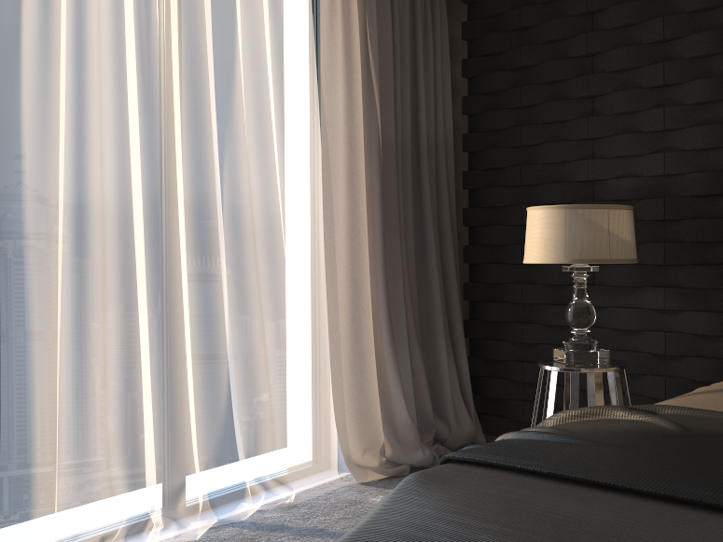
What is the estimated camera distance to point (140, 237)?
117 inches

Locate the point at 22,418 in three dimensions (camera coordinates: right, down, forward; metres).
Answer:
(-1.03, 0.45, 2.70)

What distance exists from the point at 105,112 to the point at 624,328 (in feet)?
7.58

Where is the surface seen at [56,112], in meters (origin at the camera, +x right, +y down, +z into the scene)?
(-0.95, -0.50, 2.74)

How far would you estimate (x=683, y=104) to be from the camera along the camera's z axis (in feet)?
11.2

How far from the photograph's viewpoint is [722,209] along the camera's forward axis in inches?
130

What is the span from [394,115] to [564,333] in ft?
4.44

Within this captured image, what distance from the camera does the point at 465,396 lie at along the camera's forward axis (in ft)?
14.1

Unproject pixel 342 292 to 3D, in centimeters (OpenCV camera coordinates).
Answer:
(-8, 10, 382)

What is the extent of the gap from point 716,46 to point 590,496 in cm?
245

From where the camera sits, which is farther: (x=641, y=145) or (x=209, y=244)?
(x=641, y=145)

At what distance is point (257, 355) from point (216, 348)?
0.72 ft

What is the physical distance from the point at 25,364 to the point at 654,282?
8.15 feet

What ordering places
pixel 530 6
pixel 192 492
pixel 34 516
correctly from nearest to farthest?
pixel 34 516 < pixel 192 492 < pixel 530 6

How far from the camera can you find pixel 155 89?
304cm

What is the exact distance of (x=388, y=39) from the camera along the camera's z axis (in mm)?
4006

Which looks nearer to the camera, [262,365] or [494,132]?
[262,365]

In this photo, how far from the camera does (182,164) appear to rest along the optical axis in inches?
127

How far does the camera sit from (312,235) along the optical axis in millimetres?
3688

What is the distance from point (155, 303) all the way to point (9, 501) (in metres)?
0.79

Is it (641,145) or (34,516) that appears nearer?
(34,516)

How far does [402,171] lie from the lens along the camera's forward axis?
414 centimetres

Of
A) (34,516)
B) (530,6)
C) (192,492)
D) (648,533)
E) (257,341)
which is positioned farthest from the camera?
(530,6)
